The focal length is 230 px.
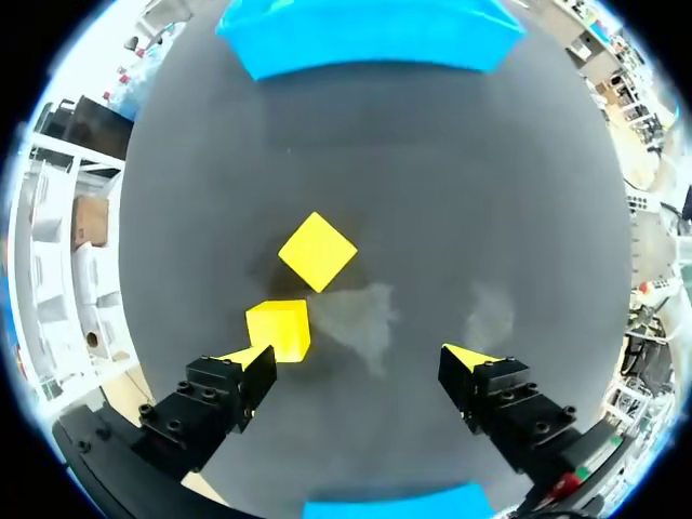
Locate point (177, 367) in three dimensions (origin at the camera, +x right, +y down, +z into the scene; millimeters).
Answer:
(-166, 95, 147)

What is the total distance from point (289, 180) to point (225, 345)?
13.1 cm

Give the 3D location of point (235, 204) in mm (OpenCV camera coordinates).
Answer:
(-87, -43, 143)

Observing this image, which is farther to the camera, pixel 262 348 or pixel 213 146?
pixel 213 146

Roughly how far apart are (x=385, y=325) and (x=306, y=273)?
6.5cm

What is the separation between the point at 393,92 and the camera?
0.139 m

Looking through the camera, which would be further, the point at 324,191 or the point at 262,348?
the point at 324,191

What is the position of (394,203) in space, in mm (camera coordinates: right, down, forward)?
(24, -39, 143)

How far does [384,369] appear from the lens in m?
0.147

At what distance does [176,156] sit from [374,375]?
0.249m

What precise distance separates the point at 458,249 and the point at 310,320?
4.35 inches

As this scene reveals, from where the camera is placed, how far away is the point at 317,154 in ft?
0.464

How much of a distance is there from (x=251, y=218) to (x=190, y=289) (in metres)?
0.077

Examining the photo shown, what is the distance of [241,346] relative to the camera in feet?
0.480

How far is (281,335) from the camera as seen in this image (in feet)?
0.375

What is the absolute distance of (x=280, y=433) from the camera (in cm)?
14.9

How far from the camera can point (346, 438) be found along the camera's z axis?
0.488ft

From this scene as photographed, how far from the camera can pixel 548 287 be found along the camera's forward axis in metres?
0.145

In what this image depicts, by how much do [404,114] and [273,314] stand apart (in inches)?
6.39

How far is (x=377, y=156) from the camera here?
0.142 m

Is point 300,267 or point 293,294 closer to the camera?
point 300,267
